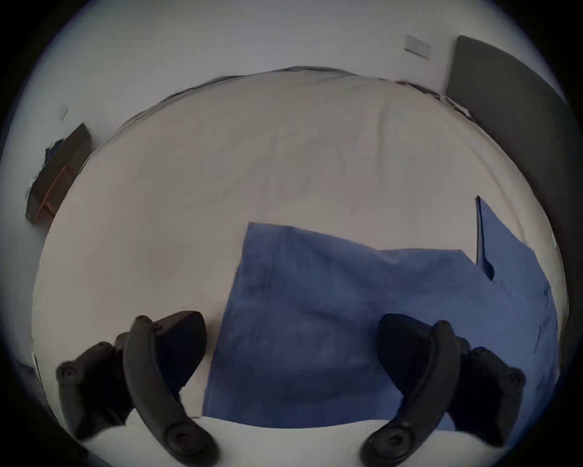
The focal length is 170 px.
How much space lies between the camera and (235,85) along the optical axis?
0.710 ft
